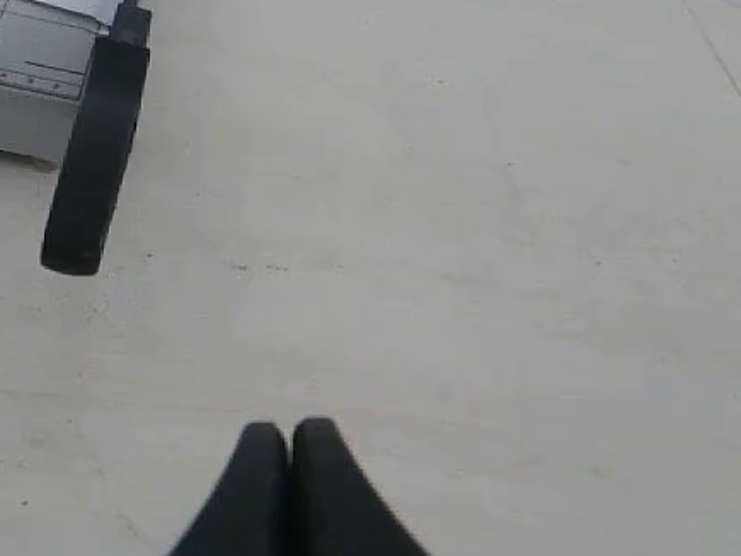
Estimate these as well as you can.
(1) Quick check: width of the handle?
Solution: 0.019 m
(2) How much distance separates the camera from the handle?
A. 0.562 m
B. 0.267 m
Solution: B. 0.267 m
